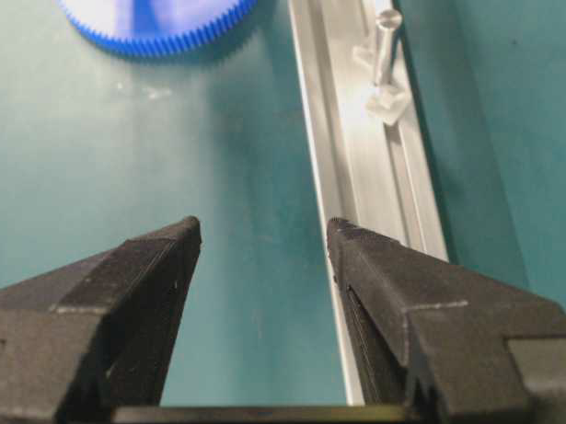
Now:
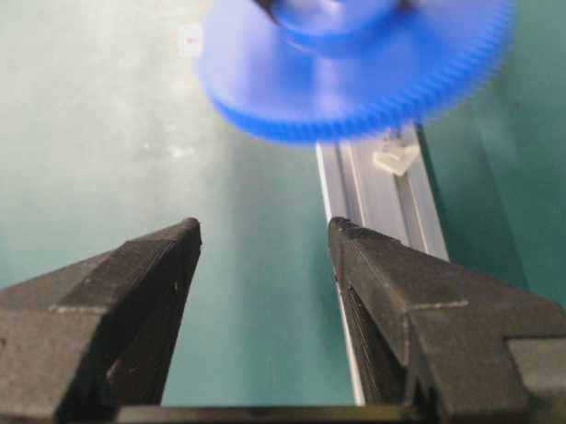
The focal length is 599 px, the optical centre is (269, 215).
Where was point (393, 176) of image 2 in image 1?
[383, 125]
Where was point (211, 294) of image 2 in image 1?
hidden
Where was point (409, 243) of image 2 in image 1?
[397, 197]
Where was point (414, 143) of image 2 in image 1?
[406, 89]
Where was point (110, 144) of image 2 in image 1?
[80, 85]
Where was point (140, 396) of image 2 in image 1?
on the gripper
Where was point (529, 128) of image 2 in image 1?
[526, 70]
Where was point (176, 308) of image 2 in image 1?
on the gripper
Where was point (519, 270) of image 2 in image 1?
[509, 225]
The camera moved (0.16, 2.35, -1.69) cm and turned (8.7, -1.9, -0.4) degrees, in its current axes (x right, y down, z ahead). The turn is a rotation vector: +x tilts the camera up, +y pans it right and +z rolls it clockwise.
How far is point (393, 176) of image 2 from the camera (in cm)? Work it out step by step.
Match in image 1: (383, 125)
Lens distortion: small
Corrected for the turn = (383, 125) rotated by (-8.7, 1.9, 0.4) degrees = (403, 217)
Parallax in y = 217 - 176 = 41 px
Pixels from centre = 217 - 215 = 2 px
Depth = (focal length × move down - pixels from centre × move ahead) / parallax = (599 × 2.35 - 2 × (-1.69)) / 41 = (1407.65 - (-3.38)) / 41 = 1411.03 / 41 = 34.4 cm
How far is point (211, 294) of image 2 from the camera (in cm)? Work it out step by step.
Match in image 1: hidden, so can't triangulate
Estimated depth ≈ 34.4 cm
